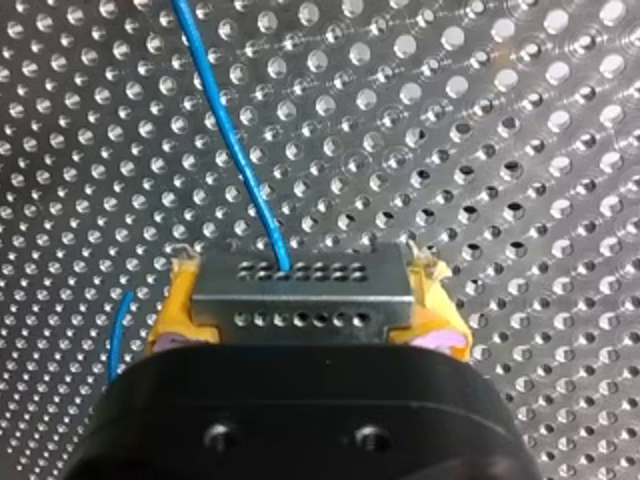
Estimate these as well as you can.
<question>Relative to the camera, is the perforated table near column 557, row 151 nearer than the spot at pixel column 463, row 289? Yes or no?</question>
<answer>Yes</answer>
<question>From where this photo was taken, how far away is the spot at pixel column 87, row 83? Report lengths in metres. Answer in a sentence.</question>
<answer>From where the picture was taken, the spot at pixel column 87, row 83 is about 0.319 m away.</answer>
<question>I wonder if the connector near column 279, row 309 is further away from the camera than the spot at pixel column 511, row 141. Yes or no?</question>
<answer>No</answer>
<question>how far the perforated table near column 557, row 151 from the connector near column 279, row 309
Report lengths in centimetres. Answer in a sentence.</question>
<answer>The vector from the perforated table near column 557, row 151 to the connector near column 279, row 309 has a length of 19.3 cm.</answer>
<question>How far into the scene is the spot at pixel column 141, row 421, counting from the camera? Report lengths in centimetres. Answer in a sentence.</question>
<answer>The z-distance from the camera to the spot at pixel column 141, row 421 is 7.5 cm.</answer>
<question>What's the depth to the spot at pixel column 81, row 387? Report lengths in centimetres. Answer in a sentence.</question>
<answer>From the lens, the spot at pixel column 81, row 387 is about 42.8 cm away.</answer>
